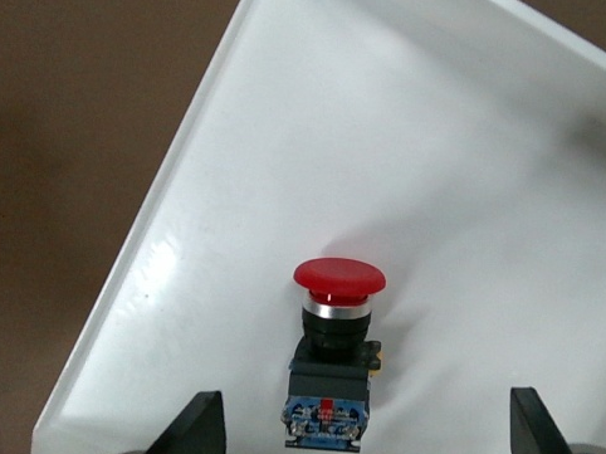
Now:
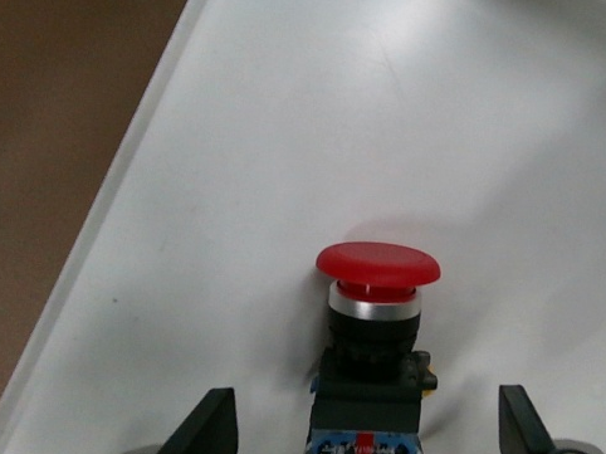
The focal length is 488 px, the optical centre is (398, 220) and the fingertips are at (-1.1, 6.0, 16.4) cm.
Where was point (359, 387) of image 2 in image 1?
[322, 366]
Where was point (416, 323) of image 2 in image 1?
[367, 320]
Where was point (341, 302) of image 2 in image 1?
[311, 305]
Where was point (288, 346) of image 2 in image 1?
[274, 332]
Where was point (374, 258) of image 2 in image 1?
[335, 273]
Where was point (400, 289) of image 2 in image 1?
[354, 297]
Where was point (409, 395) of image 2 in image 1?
[359, 374]
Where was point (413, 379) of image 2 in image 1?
[364, 361]
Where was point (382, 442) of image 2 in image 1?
[339, 406]
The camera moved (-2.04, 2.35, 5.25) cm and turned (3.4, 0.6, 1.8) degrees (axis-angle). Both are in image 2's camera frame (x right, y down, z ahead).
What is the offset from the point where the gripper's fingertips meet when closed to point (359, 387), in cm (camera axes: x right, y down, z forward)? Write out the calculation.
Same point in image 1: (322, 366)
Lens distortion: small
With the camera's turn undone = (322, 366) rotated by (-3.4, -0.6, -1.8) degrees = (320, 401)
Shift in x = 320 - 359 = -39 px
Pixels from centre = 320 - 398 = -78 px
Depth = (focal length * move right - pixels from centre * move ahead) / shift = (488 * (-2.04) - (-78) * 5.25) / (-39) = (-995.52 - (-409.5)) / (-39) = -586.02 / (-39) = 15.0 cm
Right of the camera = (x - centre x) * depth / focal length = (359 - 398) * 15.0 / 488 = -1.2 cm
Down from the camera = (y - centre y) * depth / focal length = (387 - 220) * 15.0 / 488 = 5.1 cm
Offset = (right, down, depth) - fingertips = (-1.2, 5.1, 15.0) - (-1.1, 6.0, 16.4) = (-0.1, -0.9, -1.4) cm
Between the fingers? yes
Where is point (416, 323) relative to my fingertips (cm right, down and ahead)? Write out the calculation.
Same point in image 1: (367, 320)
Lens distortion: small
With the camera's turn undone = (367, 320) rotated by (-3.4, -0.6, -1.8) degrees = (365, 352)
Shift in x = 365 - 416 = -51 px
Pixels from centre = 365 - 398 = -33 px
Depth = (focal length * move right - pixels from centre * move ahead) / shift = (488 * (-2.04) - (-33) * 5.25) / (-51) = (-995.52 - (-173.25)) / (-51) = -822.27 / (-51) = 16.1 cm
Right of the camera = (x - centre x) * depth / focal length = (416 - 398) * 16.1 / 488 = 0.6 cm
Down from the camera = (y - centre y) * depth / focal length = (323 - 220) * 16.1 / 488 = 3.4 cm
Offset = (right, down, depth) - fingertips = (0.6, 3.4, 16.1) - (-1.1, 6.0, 16.4) = (1.7, -2.6, -0.3) cm
Between the fingers? no
